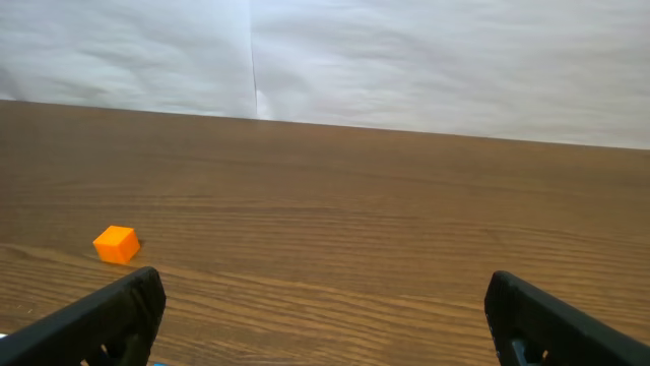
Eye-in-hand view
The range from the camera to the orange cube is 13 in.
